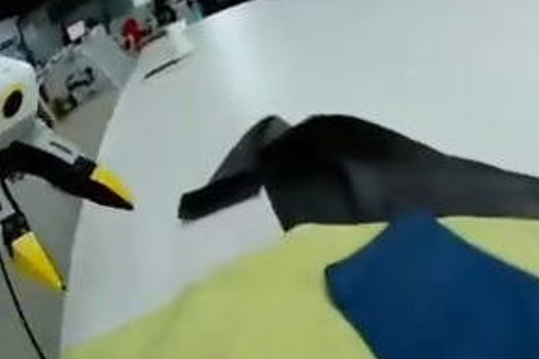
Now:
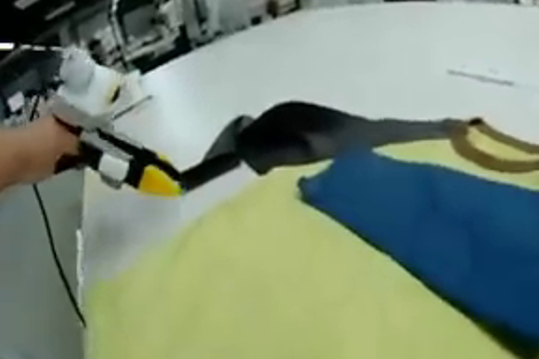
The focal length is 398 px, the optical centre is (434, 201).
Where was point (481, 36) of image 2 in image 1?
out of view
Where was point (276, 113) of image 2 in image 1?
[314, 126]
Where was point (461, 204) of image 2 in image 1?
out of view
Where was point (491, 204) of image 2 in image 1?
out of view
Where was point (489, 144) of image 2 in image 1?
out of view
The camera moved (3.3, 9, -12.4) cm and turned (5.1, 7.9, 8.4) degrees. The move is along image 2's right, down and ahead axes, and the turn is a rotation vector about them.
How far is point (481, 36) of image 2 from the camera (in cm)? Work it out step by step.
Match in image 1: out of view, so can't triangulate
Depth by eye ≈ 76.4 cm
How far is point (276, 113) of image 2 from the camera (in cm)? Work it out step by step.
Match in image 1: (314, 126)
Lens distortion: too large to triangulate
Depth by eye ≈ 44.4 cm
